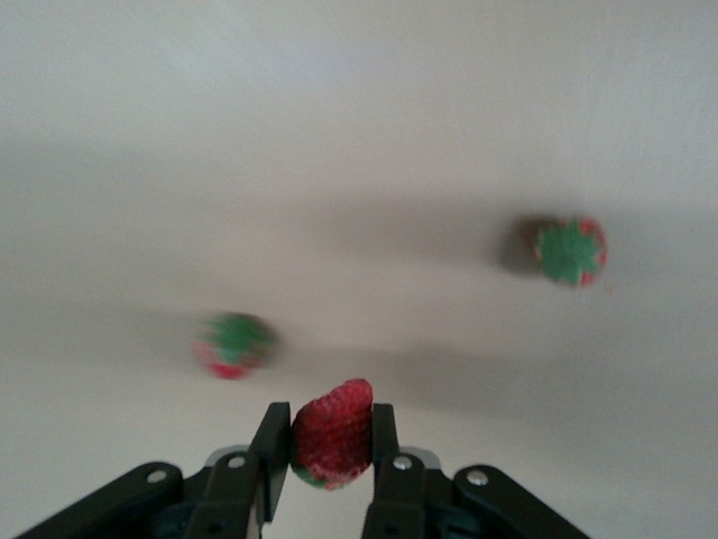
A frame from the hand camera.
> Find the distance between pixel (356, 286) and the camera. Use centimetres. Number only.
22.0
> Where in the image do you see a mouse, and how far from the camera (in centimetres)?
not in view
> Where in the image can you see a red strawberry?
(334, 439)
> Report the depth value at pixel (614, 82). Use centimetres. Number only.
18.5
